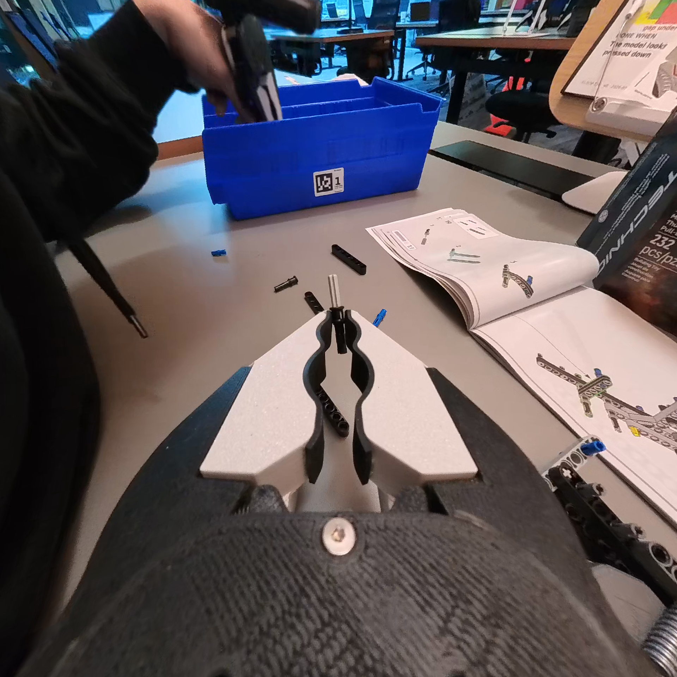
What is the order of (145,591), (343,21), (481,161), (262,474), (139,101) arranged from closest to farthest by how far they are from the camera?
(145,591), (262,474), (139,101), (481,161), (343,21)

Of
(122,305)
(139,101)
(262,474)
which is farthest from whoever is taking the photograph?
(139,101)

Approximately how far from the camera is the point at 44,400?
15.9 cm

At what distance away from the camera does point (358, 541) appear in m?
0.049

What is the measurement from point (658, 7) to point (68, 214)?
617mm

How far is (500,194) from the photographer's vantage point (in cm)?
39.5

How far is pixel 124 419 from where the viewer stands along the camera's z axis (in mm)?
192

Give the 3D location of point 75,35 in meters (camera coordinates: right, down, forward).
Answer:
(-3.498, -4.023, 3.775)

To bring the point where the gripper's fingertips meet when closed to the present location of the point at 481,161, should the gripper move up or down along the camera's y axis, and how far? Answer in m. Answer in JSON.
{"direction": "up", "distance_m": 0.284}

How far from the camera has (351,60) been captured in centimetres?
284.3

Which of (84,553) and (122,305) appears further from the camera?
(122,305)

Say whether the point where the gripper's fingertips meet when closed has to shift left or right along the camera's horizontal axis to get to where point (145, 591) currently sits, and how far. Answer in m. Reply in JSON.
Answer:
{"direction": "left", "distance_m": 0.029}

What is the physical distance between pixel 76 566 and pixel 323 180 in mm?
403

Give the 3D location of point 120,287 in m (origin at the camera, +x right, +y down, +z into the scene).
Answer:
(-0.221, -0.051, 0.287)

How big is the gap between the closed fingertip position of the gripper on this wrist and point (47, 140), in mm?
378

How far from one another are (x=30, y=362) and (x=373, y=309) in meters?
0.228

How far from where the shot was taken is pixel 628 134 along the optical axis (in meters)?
0.273

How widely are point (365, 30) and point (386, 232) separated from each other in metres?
3.538

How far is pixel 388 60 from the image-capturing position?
295.1 centimetres

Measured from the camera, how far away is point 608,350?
21.1cm

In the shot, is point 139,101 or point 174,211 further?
point 174,211

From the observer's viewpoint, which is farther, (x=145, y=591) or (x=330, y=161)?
(x=330, y=161)

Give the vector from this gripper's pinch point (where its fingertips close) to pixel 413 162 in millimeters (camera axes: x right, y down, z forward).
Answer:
(100, -222, 228)

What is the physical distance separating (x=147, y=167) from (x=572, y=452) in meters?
0.513

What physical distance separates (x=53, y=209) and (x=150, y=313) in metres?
0.169

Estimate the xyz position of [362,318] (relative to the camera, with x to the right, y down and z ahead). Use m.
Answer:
(0.010, -0.009, 0.123)

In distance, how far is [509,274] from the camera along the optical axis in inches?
9.12
